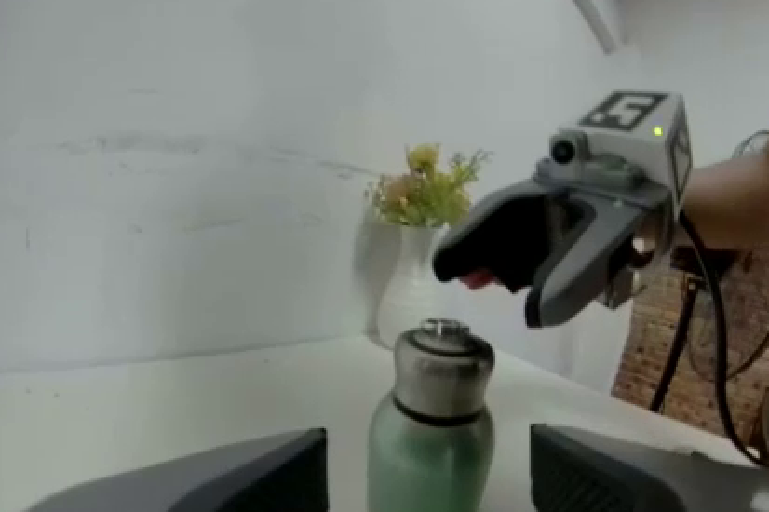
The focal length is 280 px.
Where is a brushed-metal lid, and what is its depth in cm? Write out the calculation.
Pixel: (442, 369)
Edge pixels: (394, 367), (493, 372)
Size in pixels = √((493 - 394)² + (372 - 367)²) = 99 px
Physical size ≈ 4.6 cm
Distance = focal length · physical size / size in pixels = 280 · 4.6 / 99 = 13.0 cm
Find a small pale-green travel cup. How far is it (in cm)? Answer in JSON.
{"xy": [431, 475], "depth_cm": 12.0}
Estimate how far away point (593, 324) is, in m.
1.371
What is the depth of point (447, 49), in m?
0.478
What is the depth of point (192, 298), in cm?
32.0
